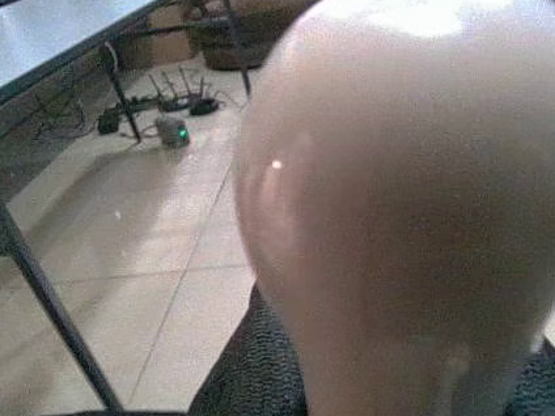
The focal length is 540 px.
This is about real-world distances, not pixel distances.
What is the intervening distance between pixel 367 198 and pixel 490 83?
0.060 feet

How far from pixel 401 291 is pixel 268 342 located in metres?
0.018

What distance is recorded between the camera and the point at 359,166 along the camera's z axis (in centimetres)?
5.8

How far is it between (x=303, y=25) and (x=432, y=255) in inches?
1.28

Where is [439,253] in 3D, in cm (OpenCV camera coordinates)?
(1.8, 0.5, 5.9)

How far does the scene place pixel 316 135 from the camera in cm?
6.0

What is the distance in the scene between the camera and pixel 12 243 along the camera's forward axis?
32.77 inches

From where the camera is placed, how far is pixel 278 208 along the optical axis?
0.210 feet

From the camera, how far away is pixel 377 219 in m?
0.059

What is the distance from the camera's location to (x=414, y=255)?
0.195 ft

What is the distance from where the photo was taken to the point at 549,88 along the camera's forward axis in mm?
58

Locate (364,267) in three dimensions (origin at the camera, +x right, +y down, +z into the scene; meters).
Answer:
(0.010, 0.007, 0.061)

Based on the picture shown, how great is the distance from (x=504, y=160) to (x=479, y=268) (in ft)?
0.041

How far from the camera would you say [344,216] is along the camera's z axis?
0.060 m

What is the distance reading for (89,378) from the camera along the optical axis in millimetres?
961

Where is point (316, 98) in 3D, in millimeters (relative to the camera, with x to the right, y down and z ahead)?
(4, -12, 60)
